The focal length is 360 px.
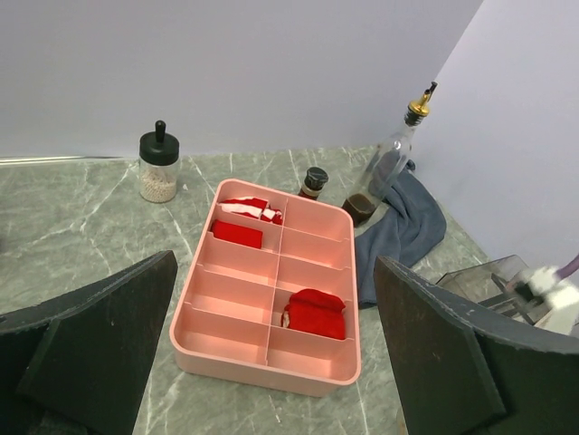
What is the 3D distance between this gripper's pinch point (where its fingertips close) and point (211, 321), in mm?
344

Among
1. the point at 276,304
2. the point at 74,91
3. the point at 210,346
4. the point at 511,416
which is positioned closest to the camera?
the point at 511,416

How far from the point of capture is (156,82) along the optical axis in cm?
60.6

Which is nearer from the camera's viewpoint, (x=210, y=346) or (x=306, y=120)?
(x=210, y=346)

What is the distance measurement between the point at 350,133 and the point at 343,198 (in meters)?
0.22

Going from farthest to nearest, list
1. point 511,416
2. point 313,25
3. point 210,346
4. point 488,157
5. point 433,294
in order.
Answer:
point 488,157
point 313,25
point 210,346
point 433,294
point 511,416

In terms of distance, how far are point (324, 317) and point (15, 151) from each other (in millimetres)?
584

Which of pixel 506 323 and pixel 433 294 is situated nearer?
pixel 506 323

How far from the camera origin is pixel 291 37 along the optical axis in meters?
0.64

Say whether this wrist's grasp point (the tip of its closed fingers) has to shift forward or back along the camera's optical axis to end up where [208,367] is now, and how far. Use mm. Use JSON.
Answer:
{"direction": "forward", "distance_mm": 275}

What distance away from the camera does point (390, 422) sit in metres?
0.49

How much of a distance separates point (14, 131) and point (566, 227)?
101.4 centimetres

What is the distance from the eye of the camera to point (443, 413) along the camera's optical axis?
0.08 m

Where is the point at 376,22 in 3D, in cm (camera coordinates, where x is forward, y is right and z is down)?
(69.2, 17.4, -38.9)

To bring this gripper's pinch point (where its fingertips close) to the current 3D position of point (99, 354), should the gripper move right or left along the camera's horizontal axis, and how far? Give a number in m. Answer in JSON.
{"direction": "left", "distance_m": 0.043}

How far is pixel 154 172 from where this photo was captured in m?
0.58

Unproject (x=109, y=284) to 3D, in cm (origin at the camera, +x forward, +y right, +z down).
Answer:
(10.4, -5.3, 1.9)

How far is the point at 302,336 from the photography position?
470mm

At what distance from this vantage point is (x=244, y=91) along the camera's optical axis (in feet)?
2.26

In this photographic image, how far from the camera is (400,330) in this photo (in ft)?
0.37

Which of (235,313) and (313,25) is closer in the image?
(235,313)

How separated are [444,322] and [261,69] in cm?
66.8

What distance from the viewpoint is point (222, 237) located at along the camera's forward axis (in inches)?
21.54

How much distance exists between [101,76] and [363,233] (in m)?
0.54

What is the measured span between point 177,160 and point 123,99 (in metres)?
0.14

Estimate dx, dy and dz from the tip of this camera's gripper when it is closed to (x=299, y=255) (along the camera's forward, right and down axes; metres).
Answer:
(0.476, 0.026, 0.044)

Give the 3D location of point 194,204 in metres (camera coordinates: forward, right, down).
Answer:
(0.651, -0.173, -0.028)
